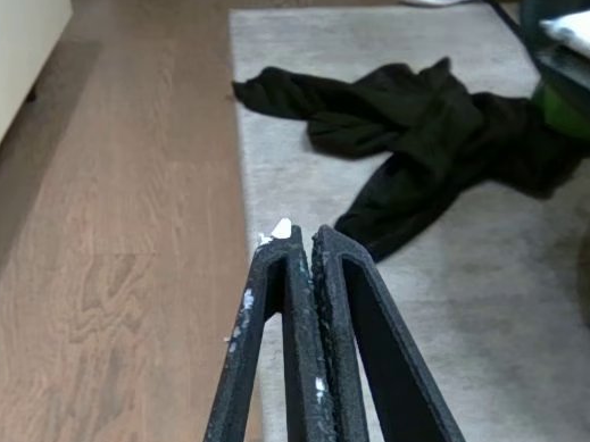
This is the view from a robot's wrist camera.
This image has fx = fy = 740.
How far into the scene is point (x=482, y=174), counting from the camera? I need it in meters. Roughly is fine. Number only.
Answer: 1.43
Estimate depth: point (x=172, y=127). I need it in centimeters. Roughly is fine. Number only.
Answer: 159
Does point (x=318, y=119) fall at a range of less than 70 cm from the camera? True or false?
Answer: False
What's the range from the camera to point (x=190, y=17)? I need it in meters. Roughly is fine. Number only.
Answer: 2.12
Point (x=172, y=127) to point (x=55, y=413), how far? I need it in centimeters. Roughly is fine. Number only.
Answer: 79
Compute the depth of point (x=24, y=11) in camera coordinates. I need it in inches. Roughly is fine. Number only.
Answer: 57
